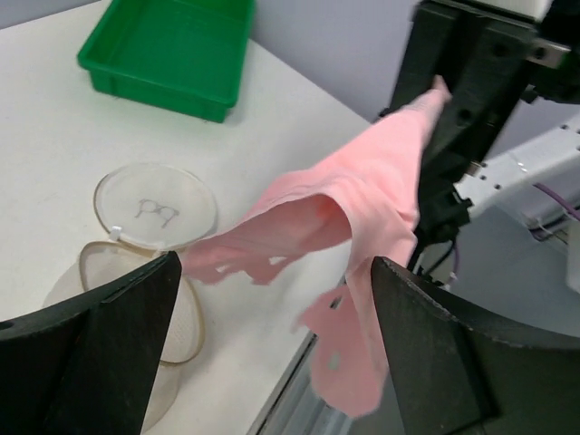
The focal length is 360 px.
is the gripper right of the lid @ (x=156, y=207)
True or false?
true
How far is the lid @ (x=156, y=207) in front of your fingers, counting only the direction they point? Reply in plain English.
Moving straight along its axis, the tool tip reaches the level of the lid @ (x=156, y=207) after 25.0 cm.
